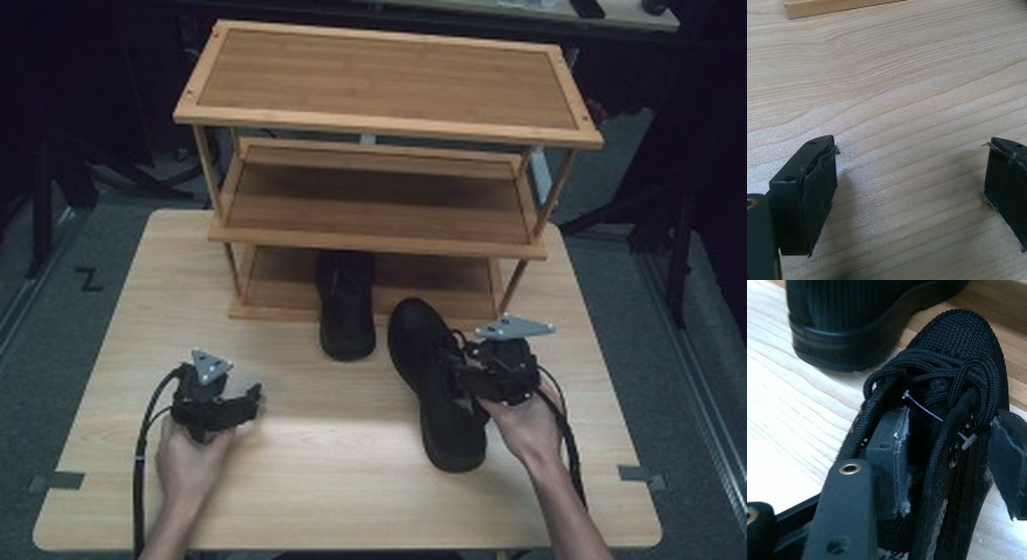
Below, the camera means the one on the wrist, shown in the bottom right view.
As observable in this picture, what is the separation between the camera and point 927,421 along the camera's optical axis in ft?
0.395

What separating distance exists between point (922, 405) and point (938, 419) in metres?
0.012

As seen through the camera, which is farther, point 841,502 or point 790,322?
point 790,322

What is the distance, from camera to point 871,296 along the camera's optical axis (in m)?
0.203

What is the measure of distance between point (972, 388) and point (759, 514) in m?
0.093

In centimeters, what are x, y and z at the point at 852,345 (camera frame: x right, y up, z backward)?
(-2.6, 5.9, -20.9)

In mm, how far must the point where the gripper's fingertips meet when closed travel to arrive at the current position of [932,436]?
9

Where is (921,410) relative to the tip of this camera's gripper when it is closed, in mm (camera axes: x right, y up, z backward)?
(-10, 11, -13)

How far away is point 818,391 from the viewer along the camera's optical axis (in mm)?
249

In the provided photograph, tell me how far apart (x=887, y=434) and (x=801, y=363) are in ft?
0.696

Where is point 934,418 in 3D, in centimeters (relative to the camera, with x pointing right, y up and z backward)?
(2.2, 0.1, -11.8)

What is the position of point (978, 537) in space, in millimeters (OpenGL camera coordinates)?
(62, -80, -165)

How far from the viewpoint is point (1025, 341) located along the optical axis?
24.1 cm

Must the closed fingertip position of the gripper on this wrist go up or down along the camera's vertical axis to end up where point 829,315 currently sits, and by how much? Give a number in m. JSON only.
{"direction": "up", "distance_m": 0.083}

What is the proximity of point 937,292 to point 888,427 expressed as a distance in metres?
0.236

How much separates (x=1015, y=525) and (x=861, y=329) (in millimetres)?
187

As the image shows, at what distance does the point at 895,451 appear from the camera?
0.078 metres

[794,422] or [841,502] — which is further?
[794,422]

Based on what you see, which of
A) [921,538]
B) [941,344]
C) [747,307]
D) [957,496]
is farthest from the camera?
[747,307]

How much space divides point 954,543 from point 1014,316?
0.821ft

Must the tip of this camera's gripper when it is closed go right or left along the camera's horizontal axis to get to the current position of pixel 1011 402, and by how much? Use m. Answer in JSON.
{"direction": "right", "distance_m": 0.083}

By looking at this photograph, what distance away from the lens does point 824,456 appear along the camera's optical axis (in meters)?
0.214

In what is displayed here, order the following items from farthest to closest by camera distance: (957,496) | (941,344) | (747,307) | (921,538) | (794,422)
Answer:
(747,307) > (794,422) > (941,344) > (957,496) > (921,538)

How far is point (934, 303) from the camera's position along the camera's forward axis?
0.923 feet

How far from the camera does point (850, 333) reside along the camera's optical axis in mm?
204

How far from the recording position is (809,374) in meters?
0.261

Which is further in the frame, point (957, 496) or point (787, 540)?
point (957, 496)
